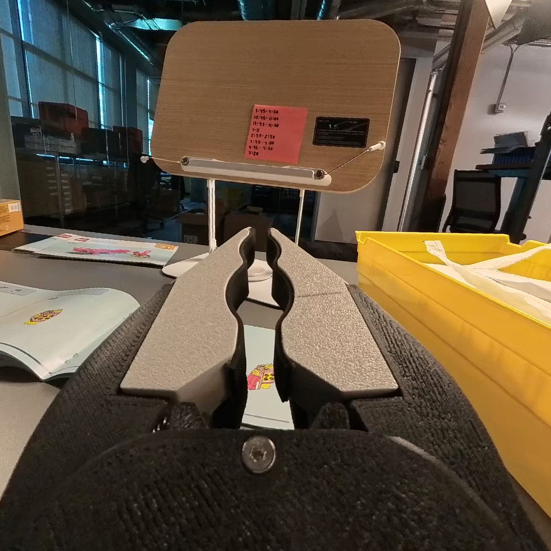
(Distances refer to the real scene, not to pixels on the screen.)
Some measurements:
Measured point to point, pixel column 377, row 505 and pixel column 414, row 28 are four hundred sixty-four centimetres apart.
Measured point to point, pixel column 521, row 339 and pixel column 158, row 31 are five hundred sixty-three centimetres apart.
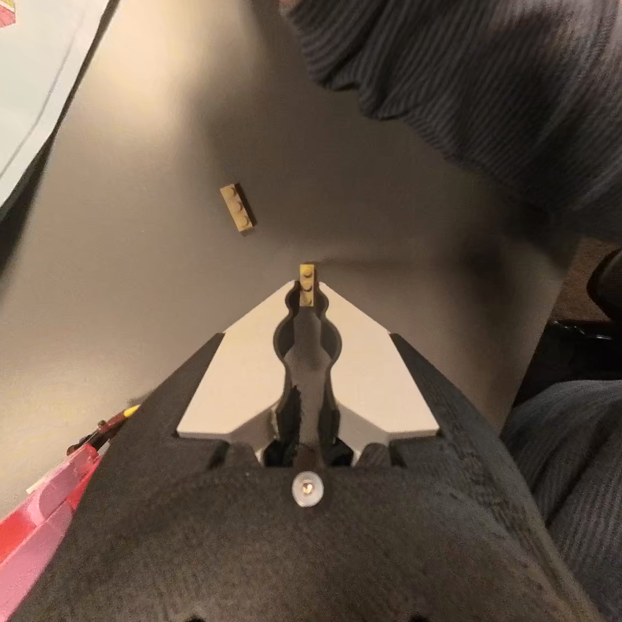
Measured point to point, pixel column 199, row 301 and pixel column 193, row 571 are thirteen centimetres apart.
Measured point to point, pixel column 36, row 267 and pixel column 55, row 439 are nine centimetres apart.
